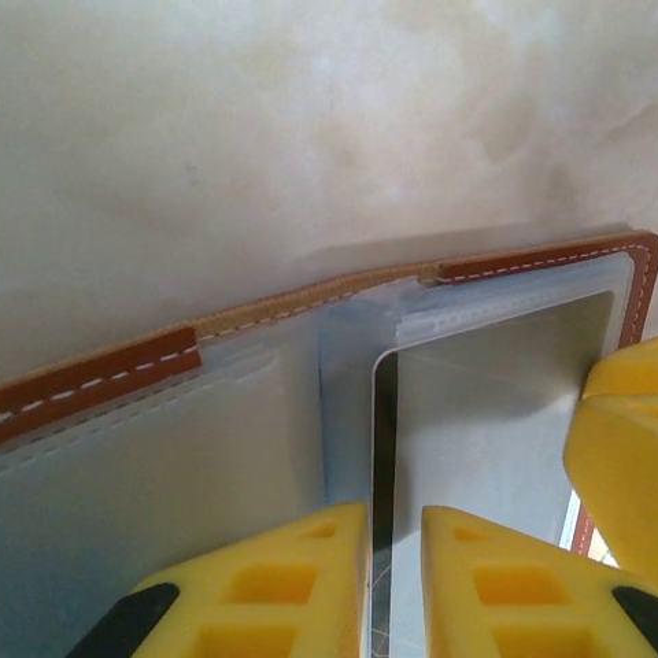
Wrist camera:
(1) Left or right of the claw is the card holder seen at x=124, y=459?
Solution: left
(2) Please tell me how far I should go up or down in the end effector's frame to center on the card holder seen at x=124, y=459. Measure in cm. Leave out the unit. Positive means down.
Solution: -2.4
